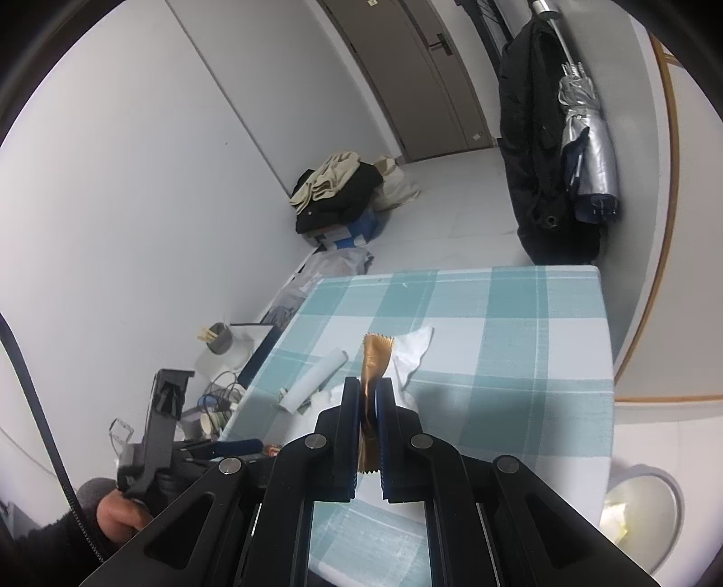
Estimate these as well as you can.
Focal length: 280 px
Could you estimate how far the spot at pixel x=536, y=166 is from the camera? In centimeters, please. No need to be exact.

32 cm

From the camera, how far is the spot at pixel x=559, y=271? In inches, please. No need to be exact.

11 in

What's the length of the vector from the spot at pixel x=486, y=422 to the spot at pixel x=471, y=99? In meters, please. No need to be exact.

2.39 m

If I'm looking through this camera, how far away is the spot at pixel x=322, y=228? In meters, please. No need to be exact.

1.31 m

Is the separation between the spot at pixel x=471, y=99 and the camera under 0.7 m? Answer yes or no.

no

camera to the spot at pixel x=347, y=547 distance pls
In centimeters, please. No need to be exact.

18 cm

